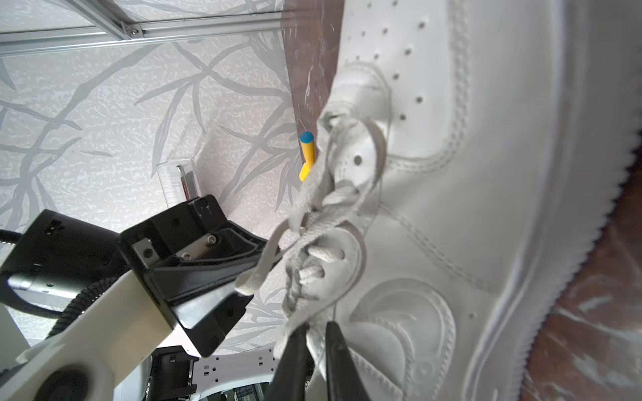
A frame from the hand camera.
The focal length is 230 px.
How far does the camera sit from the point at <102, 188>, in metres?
Approx. 0.658 metres
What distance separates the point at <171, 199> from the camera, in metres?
Approx. 0.596 metres
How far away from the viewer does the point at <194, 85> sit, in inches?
Approx. 25.3 inches
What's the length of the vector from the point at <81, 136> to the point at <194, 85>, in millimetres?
Approx. 330 millimetres
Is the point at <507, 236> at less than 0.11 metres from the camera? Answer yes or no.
Yes
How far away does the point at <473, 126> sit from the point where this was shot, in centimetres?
Approx. 6.2 centimetres
